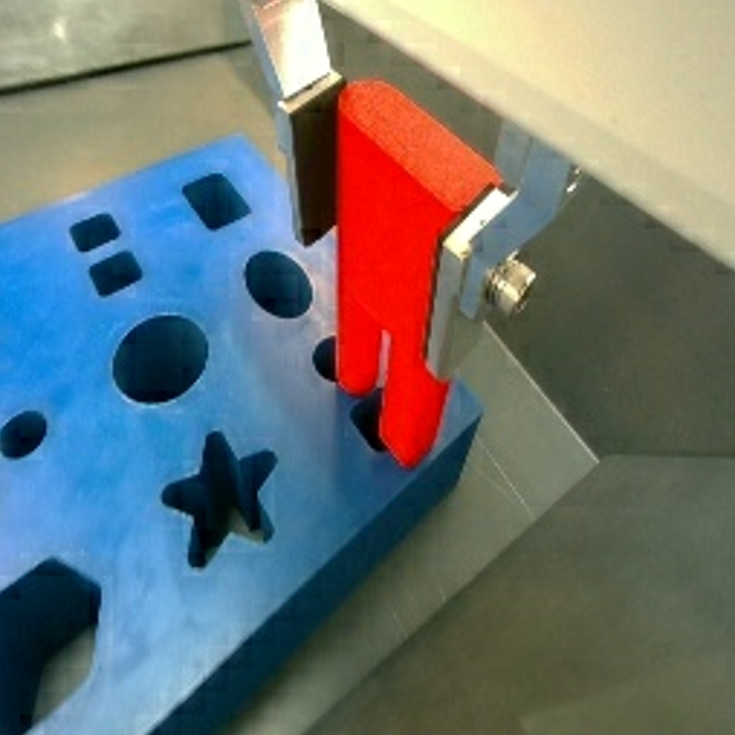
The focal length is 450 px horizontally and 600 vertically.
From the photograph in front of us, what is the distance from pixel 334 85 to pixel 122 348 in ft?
0.482

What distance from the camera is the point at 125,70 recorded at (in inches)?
17.91

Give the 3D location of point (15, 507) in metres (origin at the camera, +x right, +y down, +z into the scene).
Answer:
(-0.133, 0.040, 0.166)

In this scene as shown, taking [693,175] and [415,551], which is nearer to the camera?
[693,175]

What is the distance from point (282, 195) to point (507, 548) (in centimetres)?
20.2

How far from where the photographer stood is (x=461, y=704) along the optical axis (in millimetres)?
157

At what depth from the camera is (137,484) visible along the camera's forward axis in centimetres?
17.6

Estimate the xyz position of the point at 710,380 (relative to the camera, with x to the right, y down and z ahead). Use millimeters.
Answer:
(164, 5, 217)

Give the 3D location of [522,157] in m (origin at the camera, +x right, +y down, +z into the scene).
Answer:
(0.031, -0.031, 0.089)

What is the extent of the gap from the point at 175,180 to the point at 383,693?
247 millimetres

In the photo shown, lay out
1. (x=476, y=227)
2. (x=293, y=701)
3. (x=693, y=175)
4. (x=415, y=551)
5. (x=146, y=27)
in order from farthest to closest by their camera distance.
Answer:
(x=146, y=27), (x=415, y=551), (x=293, y=701), (x=476, y=227), (x=693, y=175)

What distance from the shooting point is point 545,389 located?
285 mm

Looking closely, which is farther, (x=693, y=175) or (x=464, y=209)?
(x=464, y=209)

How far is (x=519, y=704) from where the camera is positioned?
14.7 cm

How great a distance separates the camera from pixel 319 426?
0.198 meters

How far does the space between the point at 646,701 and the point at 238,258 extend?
22.5cm

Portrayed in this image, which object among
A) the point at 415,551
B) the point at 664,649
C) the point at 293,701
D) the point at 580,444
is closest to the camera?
the point at 664,649

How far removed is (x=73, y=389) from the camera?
0.195 m

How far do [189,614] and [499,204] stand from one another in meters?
0.139

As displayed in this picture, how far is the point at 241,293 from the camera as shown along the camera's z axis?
0.235 meters

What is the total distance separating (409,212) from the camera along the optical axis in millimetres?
118

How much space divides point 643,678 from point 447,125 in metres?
0.272

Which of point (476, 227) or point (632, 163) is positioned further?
point (476, 227)
